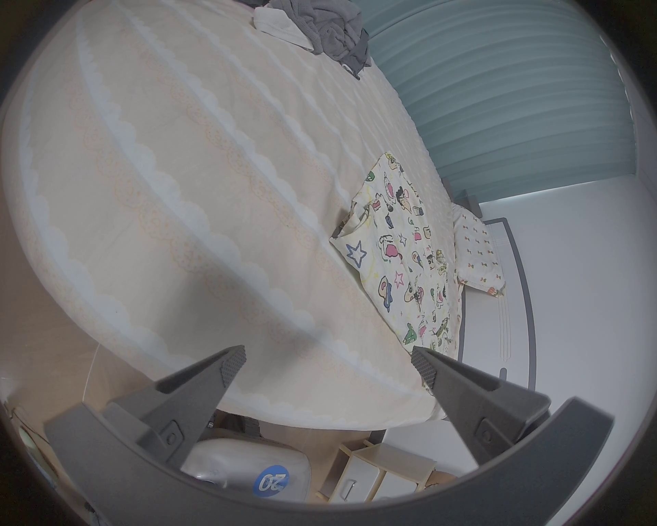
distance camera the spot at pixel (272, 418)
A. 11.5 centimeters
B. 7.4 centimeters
A
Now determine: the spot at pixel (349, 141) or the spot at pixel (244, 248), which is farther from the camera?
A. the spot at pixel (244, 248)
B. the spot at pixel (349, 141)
B
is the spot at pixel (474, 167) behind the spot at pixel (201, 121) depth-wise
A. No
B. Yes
B
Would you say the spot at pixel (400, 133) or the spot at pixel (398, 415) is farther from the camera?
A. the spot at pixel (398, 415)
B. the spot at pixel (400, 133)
B
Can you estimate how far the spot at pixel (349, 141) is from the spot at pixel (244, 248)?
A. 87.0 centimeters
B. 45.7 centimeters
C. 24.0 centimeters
C
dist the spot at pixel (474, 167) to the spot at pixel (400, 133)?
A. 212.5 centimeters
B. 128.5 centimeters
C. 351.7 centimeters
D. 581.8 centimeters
B
